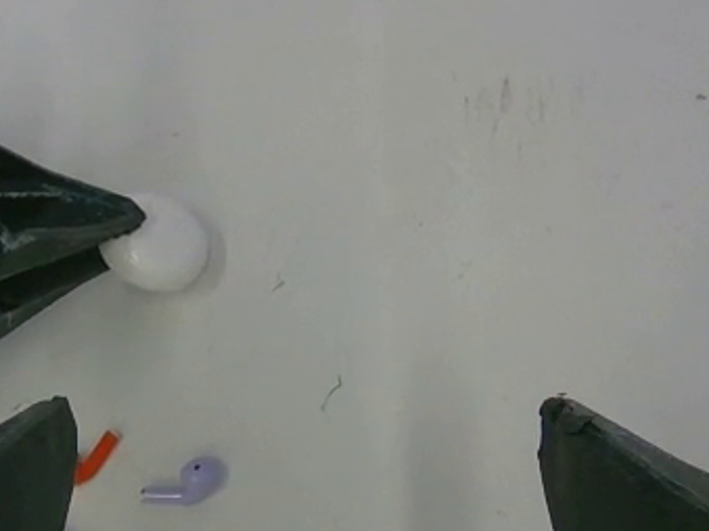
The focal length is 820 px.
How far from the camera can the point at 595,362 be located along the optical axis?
1.121 ft

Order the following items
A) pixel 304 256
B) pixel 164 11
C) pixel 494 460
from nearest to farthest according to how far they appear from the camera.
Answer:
pixel 494 460 → pixel 304 256 → pixel 164 11

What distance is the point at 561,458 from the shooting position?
0.136 meters

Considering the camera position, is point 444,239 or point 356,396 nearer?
point 356,396

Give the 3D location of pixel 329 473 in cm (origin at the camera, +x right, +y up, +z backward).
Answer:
(-1.0, -8.4, -32.3)

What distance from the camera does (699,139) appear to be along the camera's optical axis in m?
0.399

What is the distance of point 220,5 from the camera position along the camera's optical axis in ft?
1.528

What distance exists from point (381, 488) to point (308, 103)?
0.668ft

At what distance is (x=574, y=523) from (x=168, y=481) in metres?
0.229

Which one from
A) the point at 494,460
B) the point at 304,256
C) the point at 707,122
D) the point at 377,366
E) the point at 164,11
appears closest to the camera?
the point at 494,460

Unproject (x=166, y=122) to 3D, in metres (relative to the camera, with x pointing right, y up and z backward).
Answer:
(-0.098, 0.074, -0.424)

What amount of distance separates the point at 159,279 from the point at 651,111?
249 mm

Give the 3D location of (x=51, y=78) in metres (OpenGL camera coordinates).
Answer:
(-0.166, 0.102, -0.445)

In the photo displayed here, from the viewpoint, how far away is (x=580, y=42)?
43.5cm

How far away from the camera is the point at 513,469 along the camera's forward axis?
32.0 cm

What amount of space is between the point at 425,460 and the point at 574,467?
0.199m

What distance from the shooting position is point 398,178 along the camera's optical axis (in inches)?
15.61

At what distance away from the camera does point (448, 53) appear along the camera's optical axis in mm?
436

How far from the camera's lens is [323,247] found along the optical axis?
37.8 centimetres

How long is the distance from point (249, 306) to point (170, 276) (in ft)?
0.123

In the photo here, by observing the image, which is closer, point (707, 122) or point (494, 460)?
point (494, 460)

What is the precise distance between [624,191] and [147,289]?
22.4cm

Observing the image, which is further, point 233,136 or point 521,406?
point 233,136
